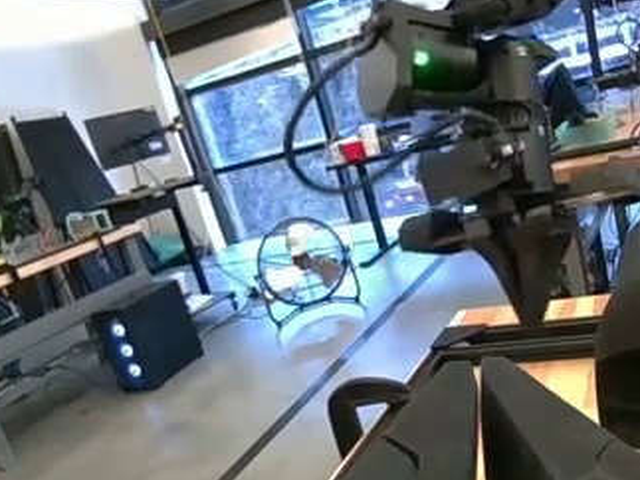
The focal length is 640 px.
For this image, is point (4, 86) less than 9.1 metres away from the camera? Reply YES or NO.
YES
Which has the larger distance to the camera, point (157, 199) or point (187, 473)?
point (157, 199)
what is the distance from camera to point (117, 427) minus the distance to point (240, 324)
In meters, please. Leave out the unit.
-1.06
